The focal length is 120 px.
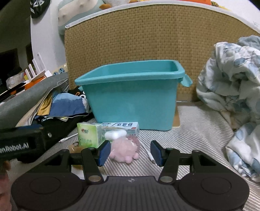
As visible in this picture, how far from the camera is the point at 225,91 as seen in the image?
0.253m

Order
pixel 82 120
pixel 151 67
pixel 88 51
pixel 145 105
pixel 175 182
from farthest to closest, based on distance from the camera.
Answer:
pixel 88 51, pixel 82 120, pixel 151 67, pixel 145 105, pixel 175 182

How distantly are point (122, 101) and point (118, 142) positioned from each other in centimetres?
9.6

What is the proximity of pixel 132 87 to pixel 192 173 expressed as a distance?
214 millimetres

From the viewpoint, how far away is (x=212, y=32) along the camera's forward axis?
1.046 ft

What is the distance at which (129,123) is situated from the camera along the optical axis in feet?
0.997

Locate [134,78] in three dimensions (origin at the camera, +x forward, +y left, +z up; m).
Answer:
(0.223, -0.008, 0.071)

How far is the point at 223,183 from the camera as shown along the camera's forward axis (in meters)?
0.042

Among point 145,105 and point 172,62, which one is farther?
point 172,62

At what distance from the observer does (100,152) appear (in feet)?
0.312

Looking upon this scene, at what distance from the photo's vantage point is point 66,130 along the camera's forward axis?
1.118 ft

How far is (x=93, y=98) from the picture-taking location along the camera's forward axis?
29.2cm

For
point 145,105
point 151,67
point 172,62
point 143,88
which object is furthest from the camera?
point 151,67

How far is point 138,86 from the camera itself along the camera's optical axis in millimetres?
244

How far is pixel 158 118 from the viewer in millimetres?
285

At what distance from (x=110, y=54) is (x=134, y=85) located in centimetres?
31.3

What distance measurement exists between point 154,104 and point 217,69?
0.783 feet

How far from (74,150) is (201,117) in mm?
356

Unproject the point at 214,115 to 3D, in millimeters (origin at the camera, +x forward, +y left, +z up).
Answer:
(298, -251, -1)

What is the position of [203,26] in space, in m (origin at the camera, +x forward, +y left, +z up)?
(0.319, -0.297, 0.362)

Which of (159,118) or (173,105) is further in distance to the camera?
(159,118)

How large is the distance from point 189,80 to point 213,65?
12.2 cm

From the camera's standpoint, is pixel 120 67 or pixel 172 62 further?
pixel 120 67
